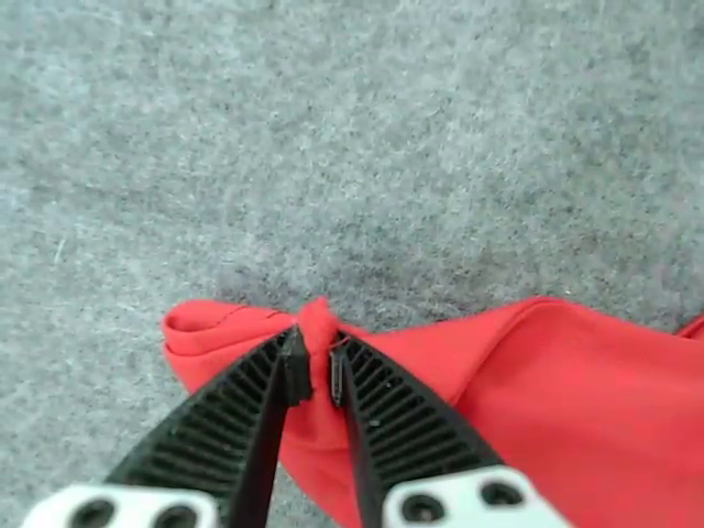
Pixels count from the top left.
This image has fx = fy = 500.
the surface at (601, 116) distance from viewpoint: 0.134 m
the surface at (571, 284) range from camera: 0.143 m
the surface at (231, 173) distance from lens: 0.137 m
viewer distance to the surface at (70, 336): 0.144 m
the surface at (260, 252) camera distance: 0.140 m
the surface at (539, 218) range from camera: 0.139 m
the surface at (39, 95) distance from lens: 0.133 m
